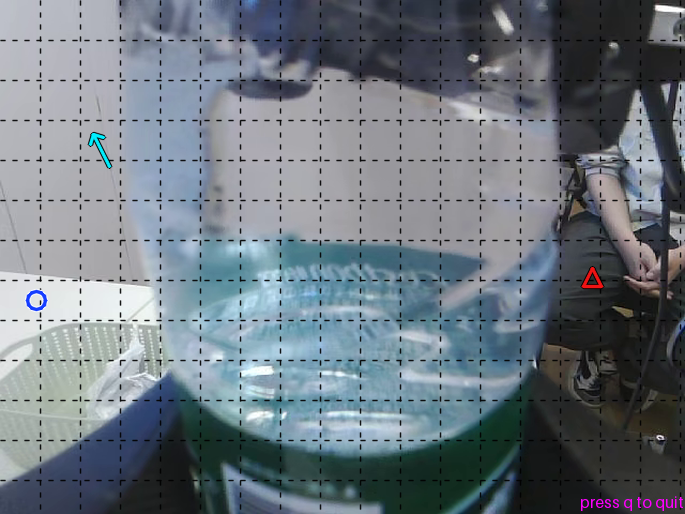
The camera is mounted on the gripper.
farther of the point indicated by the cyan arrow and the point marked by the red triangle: The point indicated by the cyan arrow.
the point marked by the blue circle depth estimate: 2.8 ft.
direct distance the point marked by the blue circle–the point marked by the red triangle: 3.8 ft.
